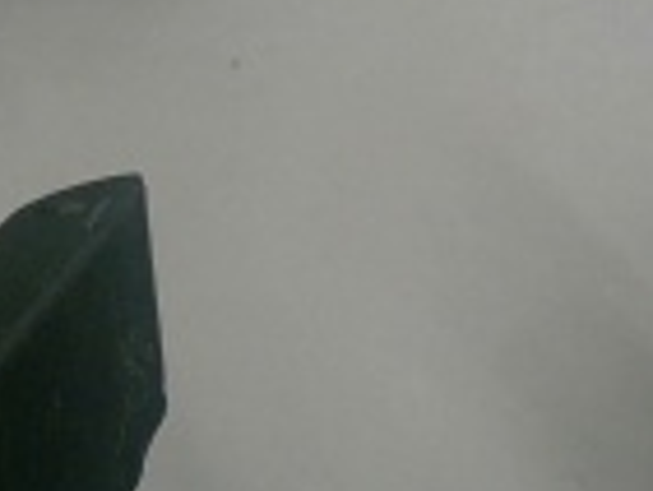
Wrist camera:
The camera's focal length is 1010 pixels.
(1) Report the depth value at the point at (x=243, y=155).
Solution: 19.3 cm.
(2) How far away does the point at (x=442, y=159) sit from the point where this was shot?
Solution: Depth: 17.6 cm.
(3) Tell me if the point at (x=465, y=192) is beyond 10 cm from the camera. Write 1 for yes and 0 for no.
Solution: 1
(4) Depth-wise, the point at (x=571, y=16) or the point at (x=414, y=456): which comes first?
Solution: Pretty sure it's the point at (x=414, y=456).
